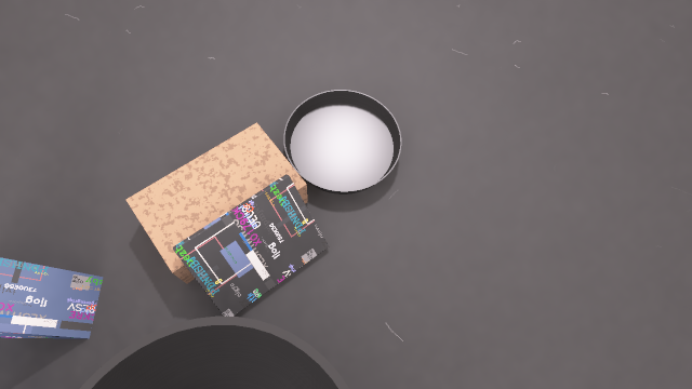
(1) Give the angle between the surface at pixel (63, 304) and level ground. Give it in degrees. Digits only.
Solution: 53
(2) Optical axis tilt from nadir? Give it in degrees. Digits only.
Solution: 24
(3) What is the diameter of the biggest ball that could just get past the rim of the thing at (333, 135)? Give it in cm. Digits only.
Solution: 10
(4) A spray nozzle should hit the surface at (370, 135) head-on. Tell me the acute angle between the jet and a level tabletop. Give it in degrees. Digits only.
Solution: 90
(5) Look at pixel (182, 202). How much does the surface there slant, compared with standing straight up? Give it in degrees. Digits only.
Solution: 90
